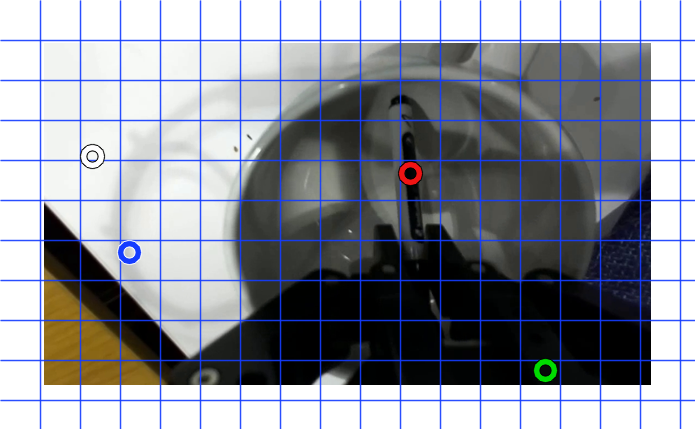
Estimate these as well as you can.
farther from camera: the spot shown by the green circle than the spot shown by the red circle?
no
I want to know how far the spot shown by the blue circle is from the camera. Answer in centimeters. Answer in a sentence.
I'd estimate 24.2 centimetres.
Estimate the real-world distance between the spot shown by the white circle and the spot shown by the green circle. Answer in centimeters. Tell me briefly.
Around 23.1 centimetres, point to point.
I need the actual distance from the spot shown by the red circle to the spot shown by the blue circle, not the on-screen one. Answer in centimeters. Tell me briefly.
Roughly 18.3 centimetres.
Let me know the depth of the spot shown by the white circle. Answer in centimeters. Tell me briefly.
About 21.4 centimetres from the camera.
